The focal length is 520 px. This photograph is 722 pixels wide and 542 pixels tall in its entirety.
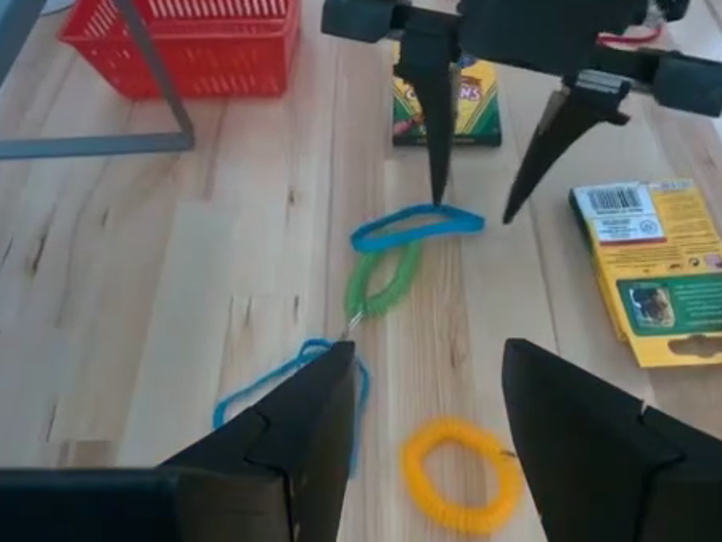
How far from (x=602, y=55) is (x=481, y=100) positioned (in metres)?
0.123

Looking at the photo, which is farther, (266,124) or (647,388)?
(266,124)

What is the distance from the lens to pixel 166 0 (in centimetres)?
42.5

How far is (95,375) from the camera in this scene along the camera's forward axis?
11.02 inches

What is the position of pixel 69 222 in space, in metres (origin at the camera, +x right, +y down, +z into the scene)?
(-0.183, -0.030, 0.336)

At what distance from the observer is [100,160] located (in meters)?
0.362

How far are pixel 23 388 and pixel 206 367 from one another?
0.318 ft

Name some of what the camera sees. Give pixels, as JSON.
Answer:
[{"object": "small yellow coiled ring", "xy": [463, 475]}]

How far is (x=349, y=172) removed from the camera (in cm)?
33.7

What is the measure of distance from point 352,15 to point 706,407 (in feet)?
0.820

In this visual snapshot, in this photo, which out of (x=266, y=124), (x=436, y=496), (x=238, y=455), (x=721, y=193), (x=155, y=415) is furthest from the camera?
(x=266, y=124)

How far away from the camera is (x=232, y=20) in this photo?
0.430 metres

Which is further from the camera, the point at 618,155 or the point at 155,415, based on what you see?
the point at 618,155

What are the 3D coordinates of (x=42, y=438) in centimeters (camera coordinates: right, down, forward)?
(-15.8, 8.3, 26.5)

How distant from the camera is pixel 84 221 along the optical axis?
0.335 meters

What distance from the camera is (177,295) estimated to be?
0.988 ft

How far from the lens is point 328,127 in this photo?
36.0 cm

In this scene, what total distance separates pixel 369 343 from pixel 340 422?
192 millimetres
